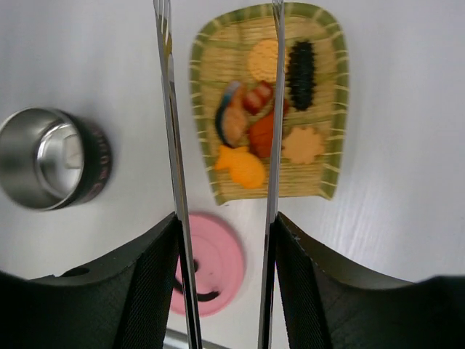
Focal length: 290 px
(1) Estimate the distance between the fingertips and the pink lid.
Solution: 198 millimetres.
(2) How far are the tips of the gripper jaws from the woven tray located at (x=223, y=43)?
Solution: 243 millimetres.
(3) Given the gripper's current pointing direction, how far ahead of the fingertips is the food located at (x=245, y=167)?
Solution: 121 millimetres.
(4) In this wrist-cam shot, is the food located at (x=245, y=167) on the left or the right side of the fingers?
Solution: Right.
